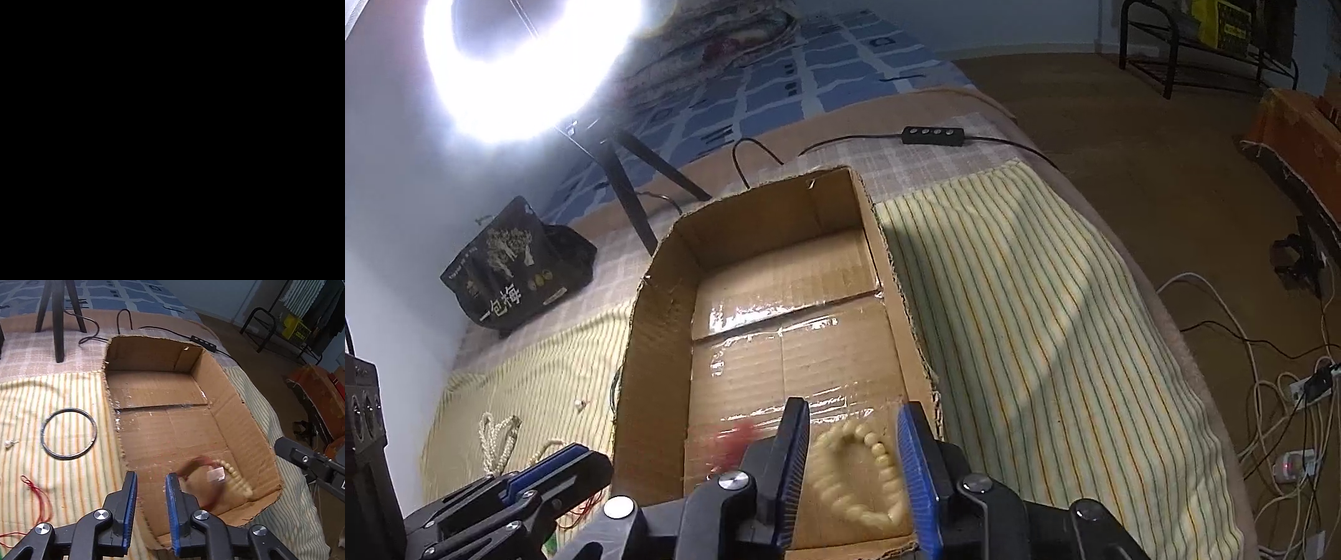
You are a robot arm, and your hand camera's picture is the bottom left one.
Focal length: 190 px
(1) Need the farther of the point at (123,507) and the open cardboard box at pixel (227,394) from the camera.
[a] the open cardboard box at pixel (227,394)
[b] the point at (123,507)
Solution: a
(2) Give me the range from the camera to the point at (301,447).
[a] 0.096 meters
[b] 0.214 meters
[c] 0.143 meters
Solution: c
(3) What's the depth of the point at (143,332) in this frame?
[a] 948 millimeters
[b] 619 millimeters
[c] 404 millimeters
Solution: c
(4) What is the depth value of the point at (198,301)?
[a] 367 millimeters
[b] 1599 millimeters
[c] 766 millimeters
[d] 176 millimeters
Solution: b
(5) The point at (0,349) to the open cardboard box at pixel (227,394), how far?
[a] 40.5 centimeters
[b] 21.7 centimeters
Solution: a
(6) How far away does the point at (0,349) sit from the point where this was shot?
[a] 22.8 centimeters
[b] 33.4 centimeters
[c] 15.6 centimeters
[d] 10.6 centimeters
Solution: a
